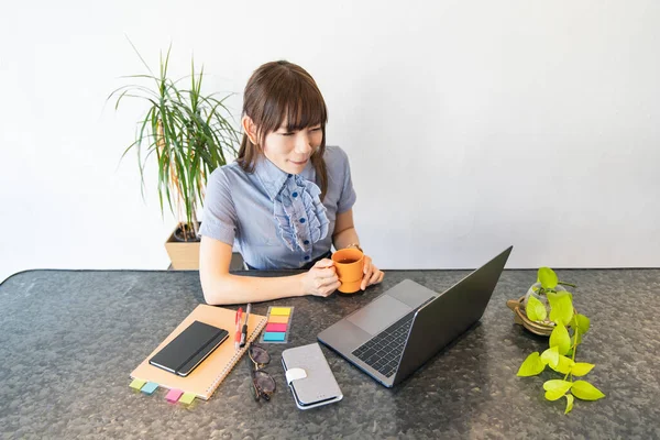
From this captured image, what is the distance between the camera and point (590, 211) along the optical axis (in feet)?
6.71

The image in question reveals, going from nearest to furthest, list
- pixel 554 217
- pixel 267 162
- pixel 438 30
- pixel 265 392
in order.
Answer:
pixel 265 392 → pixel 267 162 → pixel 438 30 → pixel 554 217

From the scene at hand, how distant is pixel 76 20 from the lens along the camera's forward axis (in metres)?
1.68

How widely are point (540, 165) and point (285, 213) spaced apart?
4.46ft

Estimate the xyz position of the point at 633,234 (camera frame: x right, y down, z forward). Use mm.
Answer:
(1611, 79, 2105)

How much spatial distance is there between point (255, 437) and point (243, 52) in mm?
1529

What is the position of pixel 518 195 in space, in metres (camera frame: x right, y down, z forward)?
(0.96, -0.13, 2.01)

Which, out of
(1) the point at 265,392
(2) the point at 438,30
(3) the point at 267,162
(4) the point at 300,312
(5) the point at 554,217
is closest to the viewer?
(1) the point at 265,392

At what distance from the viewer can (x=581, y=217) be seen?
2.06 meters

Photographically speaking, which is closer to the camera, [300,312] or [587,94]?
[300,312]

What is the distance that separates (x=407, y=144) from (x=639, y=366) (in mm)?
1293

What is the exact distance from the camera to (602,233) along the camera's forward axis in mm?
2105

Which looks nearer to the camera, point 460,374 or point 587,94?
point 460,374

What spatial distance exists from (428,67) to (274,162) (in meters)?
0.93

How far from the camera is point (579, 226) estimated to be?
6.83 ft

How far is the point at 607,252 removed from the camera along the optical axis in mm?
2156

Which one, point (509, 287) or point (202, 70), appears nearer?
point (509, 287)

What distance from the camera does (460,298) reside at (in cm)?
82

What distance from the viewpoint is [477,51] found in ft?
5.60

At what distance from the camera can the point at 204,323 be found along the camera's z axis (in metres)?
0.98

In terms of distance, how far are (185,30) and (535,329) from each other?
171cm

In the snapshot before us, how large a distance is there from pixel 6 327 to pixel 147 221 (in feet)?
3.81

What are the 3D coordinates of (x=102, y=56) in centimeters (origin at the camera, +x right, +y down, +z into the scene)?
(-100, -72, 174)
